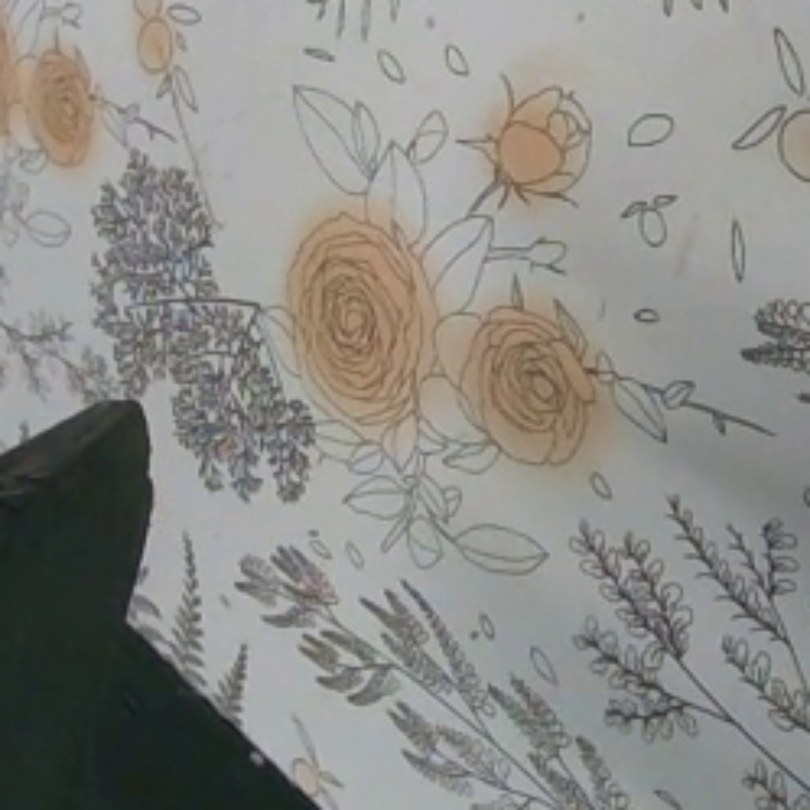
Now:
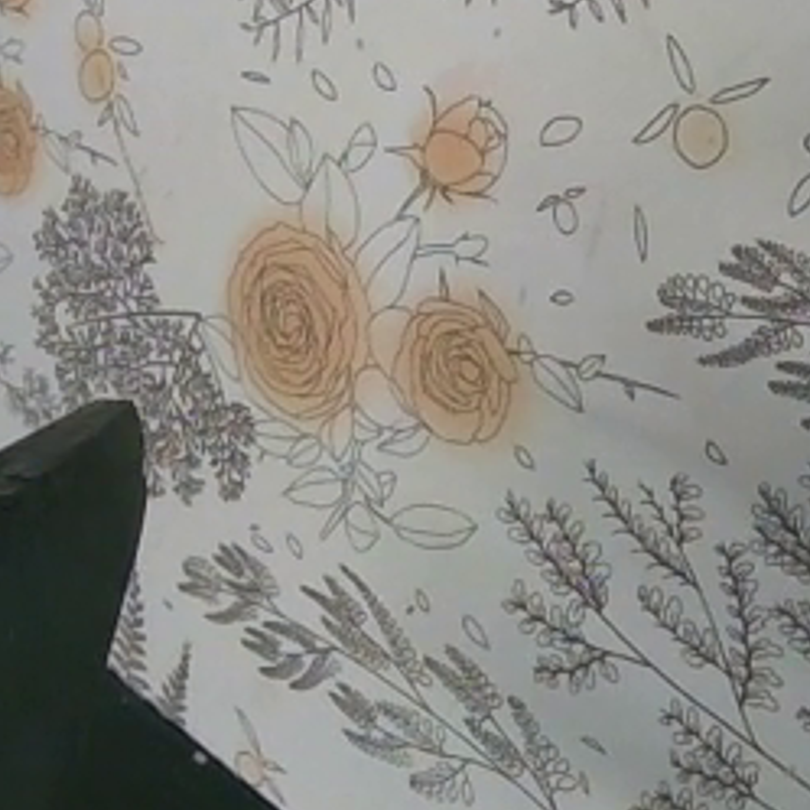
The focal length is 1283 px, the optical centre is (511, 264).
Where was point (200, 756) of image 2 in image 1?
[256, 758]
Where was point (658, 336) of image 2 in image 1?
[754, 366]
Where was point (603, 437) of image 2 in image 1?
[688, 472]
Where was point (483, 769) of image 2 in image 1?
[548, 809]
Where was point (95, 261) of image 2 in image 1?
[153, 242]
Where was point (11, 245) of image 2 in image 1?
[70, 219]
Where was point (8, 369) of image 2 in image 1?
[67, 346]
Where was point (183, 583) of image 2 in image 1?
[241, 582]
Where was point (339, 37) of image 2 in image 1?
[409, 14]
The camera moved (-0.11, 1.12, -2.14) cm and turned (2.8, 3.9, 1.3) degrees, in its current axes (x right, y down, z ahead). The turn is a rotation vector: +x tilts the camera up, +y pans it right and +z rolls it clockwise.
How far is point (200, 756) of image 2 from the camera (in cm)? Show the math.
In image 1: (256, 758)
Lens distortion: small
Without the rotation = (256, 758) rotated by (-2.8, -3.9, -1.3) degrees = (170, 847)
Parallax in y = 847 - 756 = 91 px
Pixels from centre = 847 - 264 = 583 px
Depth = (focal length · move down - pixels from centre · move ahead) / parallax = (1283 · 1.12 - 583 · (-2.14)) / 91 = (1436.96 - (-1247.62)) / 91 = 2684.58 / 91 = 29.5 cm
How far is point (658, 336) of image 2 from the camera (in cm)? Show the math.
In image 1: (754, 366)
Lens distortion: small
Without the rotation = (754, 366) rotated by (-2.8, -3.9, -1.3) degrees = (668, 423)
Parallax in y = 423 - 336 = 87 px
Pixels from centre = 423 - 264 = 159 px
Depth = (focal length · move down - pixels from centre · move ahead) / parallax = (1283 · 1.12 - 159 · (-2.14)) / 87 = (1436.96 - (-340.26)) / 87 = 1777.22 / 87 = 20.4 cm
